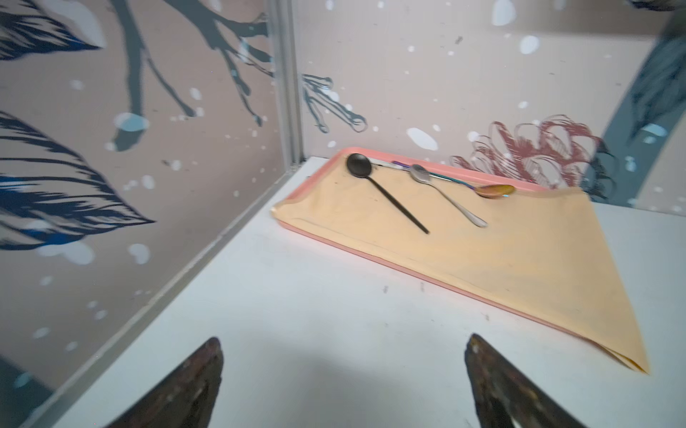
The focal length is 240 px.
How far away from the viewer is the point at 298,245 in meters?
0.304

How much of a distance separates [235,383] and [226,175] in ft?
0.935

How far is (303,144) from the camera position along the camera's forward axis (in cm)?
56.1

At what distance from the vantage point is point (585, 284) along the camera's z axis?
0.826 ft

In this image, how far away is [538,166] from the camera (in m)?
0.439

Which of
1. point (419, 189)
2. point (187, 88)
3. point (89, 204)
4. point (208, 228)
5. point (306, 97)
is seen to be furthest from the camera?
point (306, 97)

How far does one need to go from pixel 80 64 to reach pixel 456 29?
0.469 m

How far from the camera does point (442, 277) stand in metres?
0.256

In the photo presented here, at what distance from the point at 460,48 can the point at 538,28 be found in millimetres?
105

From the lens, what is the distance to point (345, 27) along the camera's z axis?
426 mm

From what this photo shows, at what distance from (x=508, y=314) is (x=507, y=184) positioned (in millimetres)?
229

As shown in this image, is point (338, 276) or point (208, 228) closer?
point (338, 276)

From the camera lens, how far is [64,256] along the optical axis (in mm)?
210

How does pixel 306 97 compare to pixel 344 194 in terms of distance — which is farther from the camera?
pixel 306 97

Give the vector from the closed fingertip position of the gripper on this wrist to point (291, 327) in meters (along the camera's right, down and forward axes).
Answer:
(-0.046, 0.051, 0.126)

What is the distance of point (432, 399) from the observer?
180 millimetres

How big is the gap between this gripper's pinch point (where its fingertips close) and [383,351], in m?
0.133

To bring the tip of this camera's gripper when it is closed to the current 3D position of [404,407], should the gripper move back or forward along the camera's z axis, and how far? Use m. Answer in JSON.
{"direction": "forward", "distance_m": 0.080}

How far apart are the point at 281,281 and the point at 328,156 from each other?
0.351 meters

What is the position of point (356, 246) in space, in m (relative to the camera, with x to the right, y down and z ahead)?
(0.018, 0.041, 0.292)

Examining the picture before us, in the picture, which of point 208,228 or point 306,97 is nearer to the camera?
point 208,228

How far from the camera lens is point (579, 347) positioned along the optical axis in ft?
0.694

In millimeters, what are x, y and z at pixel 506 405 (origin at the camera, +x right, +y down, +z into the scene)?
(50, 55, 72)

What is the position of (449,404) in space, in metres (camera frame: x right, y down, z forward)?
(0.080, 0.135, 0.178)

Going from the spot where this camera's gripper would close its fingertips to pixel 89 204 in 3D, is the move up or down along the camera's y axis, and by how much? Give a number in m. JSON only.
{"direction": "up", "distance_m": 0.055}

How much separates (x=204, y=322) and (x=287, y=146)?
1.274 ft

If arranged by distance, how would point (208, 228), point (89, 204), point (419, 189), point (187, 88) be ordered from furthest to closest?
point (419, 189) > point (208, 228) > point (187, 88) > point (89, 204)
